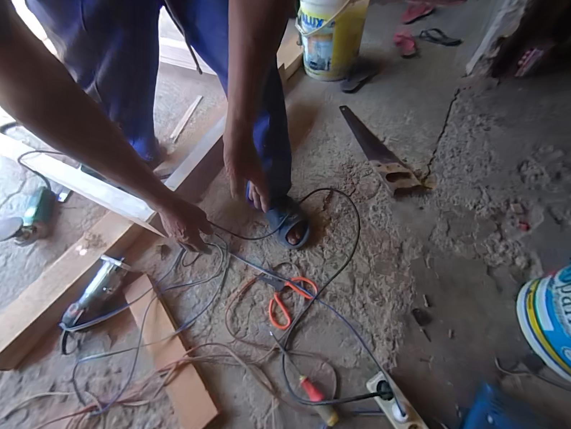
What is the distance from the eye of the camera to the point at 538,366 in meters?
0.588

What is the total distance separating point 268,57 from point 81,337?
34.48 inches

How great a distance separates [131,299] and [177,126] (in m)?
0.783

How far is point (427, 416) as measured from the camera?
0.522m

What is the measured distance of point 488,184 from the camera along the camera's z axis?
32.78 inches

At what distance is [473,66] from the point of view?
3.501 feet

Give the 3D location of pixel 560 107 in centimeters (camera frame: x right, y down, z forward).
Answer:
(112.7, -44.1, 99.3)

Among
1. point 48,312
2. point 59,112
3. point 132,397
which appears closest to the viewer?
point 59,112

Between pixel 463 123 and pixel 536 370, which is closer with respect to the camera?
pixel 536 370

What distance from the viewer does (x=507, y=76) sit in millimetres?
1080

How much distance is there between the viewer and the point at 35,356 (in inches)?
26.80

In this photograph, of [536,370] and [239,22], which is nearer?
[239,22]

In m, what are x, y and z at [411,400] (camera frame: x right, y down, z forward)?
(0.282, 0.413, 0.539)

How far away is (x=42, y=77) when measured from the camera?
250 millimetres

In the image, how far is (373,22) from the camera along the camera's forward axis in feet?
4.697

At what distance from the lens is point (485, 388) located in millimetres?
542

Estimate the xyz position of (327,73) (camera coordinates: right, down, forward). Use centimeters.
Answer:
(20.6, -69.5, 119.7)

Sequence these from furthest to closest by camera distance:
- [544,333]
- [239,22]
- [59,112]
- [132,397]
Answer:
1. [132,397]
2. [544,333]
3. [239,22]
4. [59,112]

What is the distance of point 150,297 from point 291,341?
0.425 metres

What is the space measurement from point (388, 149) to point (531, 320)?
2.147 feet

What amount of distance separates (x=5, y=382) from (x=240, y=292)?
66.0 centimetres

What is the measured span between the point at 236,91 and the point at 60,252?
2.869ft

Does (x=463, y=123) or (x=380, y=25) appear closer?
(x=463, y=123)
